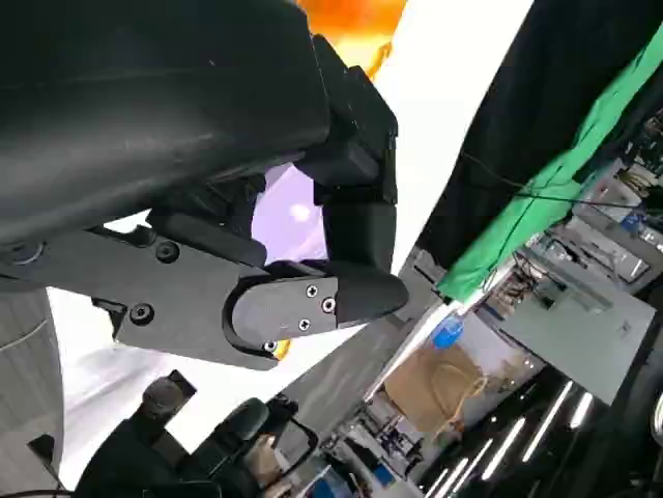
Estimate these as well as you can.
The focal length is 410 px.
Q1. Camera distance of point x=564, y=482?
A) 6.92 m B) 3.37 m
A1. B) 3.37 m

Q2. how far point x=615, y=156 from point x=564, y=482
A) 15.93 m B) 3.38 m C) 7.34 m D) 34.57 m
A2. B) 3.38 m

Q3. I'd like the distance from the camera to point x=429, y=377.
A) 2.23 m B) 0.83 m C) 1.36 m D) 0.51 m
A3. C) 1.36 m

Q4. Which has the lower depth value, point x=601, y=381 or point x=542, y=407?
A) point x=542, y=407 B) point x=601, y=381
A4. B) point x=601, y=381

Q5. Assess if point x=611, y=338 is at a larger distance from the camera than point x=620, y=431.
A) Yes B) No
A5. B) No

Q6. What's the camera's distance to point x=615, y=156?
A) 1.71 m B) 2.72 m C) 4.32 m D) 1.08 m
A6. D) 1.08 m

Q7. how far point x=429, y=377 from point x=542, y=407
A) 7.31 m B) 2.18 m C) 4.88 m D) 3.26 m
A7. D) 3.26 m

